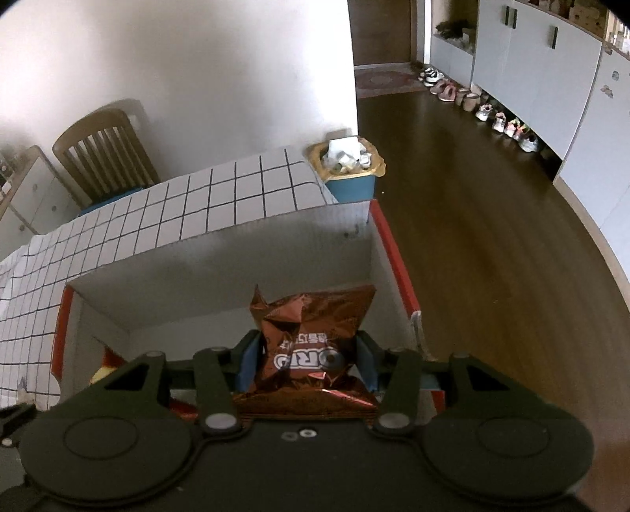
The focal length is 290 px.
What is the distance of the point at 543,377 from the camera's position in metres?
0.797

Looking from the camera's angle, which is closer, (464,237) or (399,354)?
(399,354)

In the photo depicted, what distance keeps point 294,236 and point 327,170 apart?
3.034 ft

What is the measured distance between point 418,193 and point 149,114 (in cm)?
123.9

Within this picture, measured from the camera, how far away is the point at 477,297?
1023 millimetres

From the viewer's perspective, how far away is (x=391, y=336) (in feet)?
0.679

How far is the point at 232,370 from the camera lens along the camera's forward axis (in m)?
0.094

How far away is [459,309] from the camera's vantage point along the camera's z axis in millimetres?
1010

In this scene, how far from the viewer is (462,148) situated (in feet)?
4.916

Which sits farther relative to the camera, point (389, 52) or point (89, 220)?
point (389, 52)

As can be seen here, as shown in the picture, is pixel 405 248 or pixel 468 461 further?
pixel 405 248

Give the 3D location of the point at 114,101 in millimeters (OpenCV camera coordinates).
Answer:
(-697, -598, 749)

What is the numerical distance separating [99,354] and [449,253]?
1.226 metres

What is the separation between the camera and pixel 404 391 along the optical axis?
0.069m

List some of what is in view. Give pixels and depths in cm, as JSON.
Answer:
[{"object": "brown foil Oreo bag", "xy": [311, 335], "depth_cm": 13.0}, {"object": "filled bin", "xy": [347, 166], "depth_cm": 103.8}]

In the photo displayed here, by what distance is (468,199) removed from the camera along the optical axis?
1282mm

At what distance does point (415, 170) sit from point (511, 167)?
2.154 feet

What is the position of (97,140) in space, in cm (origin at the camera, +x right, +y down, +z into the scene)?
(-80.8, -48.8, 82.3)
